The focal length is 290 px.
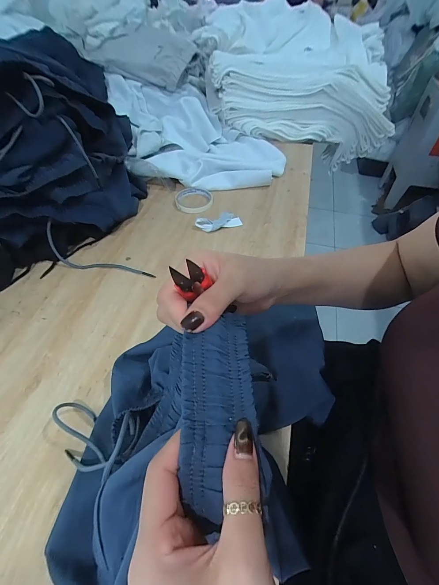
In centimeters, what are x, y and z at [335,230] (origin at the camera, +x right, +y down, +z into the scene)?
(76.5, -41.1, 187.7)

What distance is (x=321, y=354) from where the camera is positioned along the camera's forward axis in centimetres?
41.1

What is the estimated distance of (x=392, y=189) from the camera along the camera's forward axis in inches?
74.00

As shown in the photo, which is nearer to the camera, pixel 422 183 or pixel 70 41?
pixel 70 41

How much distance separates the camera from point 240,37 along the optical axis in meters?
0.895

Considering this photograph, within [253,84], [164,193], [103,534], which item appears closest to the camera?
[103,534]

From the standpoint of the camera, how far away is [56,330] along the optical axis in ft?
1.484

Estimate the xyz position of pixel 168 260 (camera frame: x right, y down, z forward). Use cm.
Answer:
(-10.0, -6.2, 55.6)

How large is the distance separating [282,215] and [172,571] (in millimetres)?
629

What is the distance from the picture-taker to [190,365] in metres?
0.177

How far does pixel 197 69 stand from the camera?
2.946ft

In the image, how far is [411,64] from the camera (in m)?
1.928

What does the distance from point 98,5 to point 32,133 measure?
800mm

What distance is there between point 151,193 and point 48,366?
0.457 meters

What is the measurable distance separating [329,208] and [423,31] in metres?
1.292

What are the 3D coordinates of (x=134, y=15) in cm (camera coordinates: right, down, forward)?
(-26.8, -87.9, 90.5)

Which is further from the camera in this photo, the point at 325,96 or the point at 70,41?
the point at 325,96

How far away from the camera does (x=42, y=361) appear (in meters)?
0.420

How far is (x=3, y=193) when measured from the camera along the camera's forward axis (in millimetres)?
447

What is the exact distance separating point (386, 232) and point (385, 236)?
44 millimetres

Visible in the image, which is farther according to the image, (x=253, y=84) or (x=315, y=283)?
(x=253, y=84)

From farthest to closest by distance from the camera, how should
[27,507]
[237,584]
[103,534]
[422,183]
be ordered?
[422,183] > [27,507] > [103,534] > [237,584]

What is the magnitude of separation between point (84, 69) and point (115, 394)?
2.587ft
